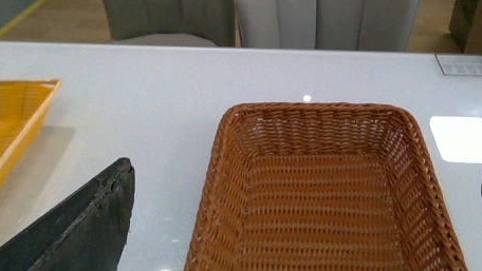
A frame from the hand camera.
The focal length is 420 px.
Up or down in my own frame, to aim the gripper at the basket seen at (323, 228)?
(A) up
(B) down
(B) down
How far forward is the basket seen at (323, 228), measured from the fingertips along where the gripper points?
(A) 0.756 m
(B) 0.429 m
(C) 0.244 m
(C) 0.244 m
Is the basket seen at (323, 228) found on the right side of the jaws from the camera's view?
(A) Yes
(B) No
(A) Yes
